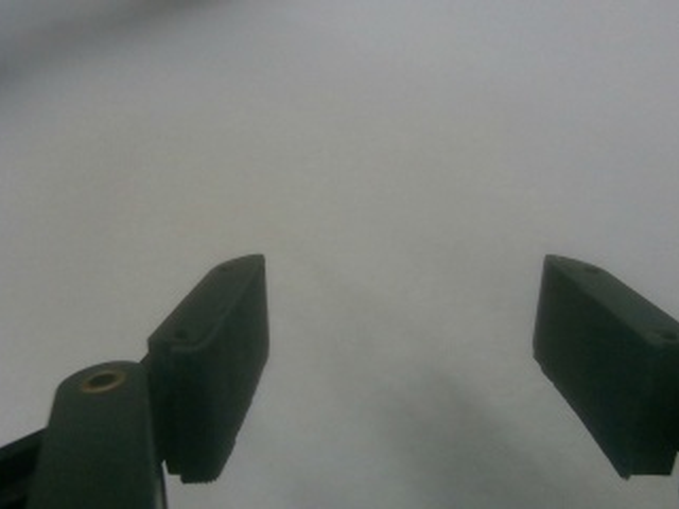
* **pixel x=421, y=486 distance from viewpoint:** 12.0 centimeters
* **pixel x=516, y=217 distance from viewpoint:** 17.4 centimeters
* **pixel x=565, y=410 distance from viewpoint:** 12.7 centimeters
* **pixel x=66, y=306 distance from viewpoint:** 17.4 centimeters
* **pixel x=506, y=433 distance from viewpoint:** 12.5 centimeters
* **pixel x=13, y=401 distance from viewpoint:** 15.1 centimeters
